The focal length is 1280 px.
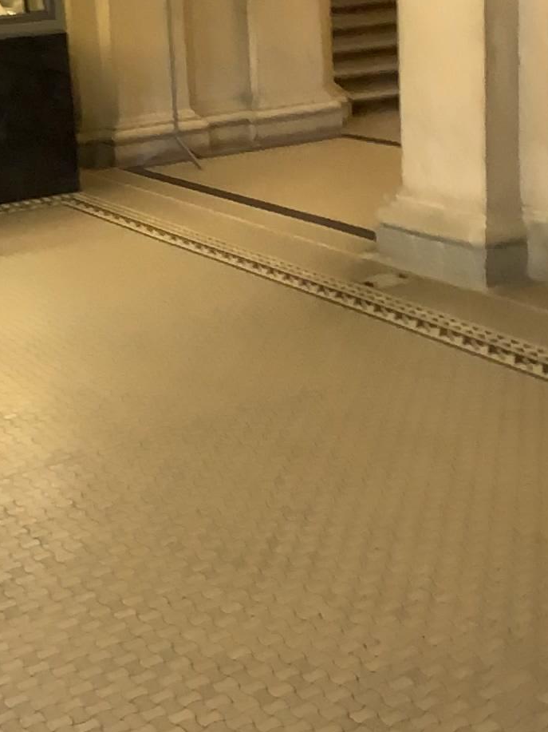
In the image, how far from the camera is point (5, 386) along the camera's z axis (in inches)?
166

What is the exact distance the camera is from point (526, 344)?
4.31 m

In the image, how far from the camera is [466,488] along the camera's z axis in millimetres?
3319

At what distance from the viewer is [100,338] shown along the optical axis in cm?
463

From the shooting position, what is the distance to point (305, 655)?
103 inches

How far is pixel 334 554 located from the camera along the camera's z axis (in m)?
3.03

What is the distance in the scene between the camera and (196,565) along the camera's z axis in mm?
3000

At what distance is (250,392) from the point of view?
4.05 m
